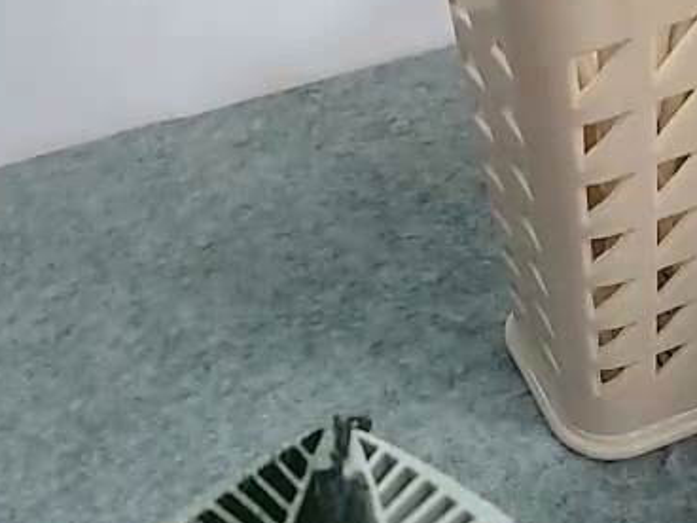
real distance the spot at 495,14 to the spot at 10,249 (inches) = 12.4
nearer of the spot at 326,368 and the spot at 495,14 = spot at 495,14
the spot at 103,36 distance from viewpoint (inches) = 17.8
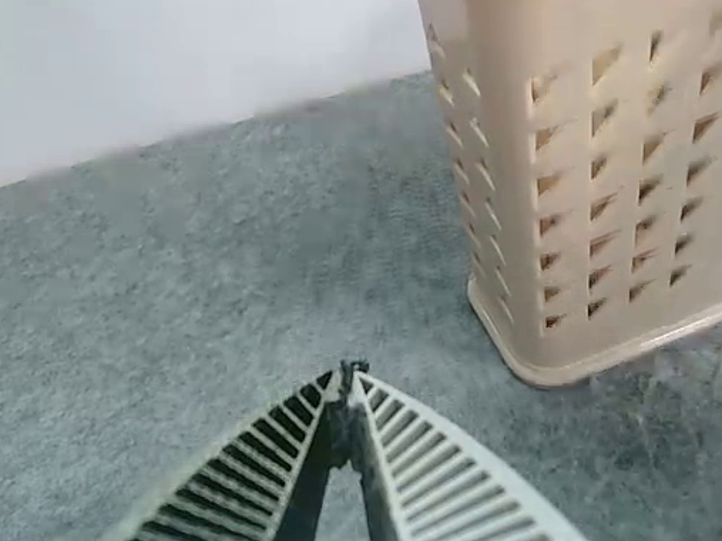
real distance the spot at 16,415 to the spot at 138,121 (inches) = 9.4
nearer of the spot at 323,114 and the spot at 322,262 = spot at 322,262
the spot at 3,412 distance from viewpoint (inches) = 12.1
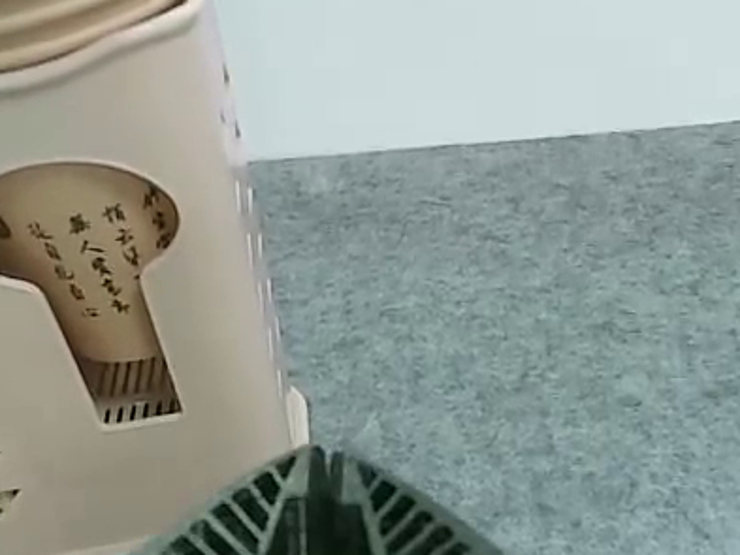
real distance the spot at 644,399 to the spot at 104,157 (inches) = 7.8
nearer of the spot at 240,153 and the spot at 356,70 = spot at 240,153
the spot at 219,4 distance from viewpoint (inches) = 16.9
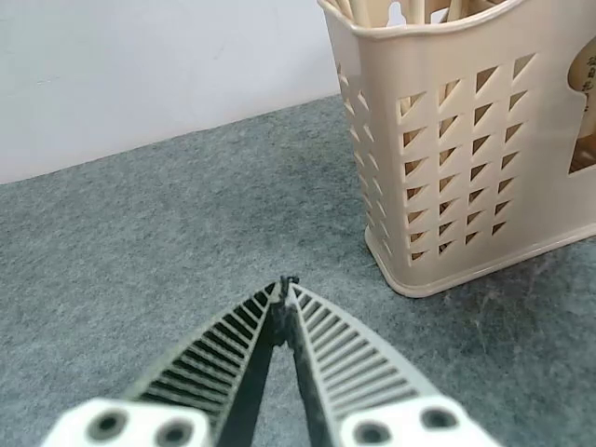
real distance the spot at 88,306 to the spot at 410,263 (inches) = 9.2
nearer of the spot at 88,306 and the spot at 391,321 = spot at 391,321
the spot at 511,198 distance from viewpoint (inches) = 8.5
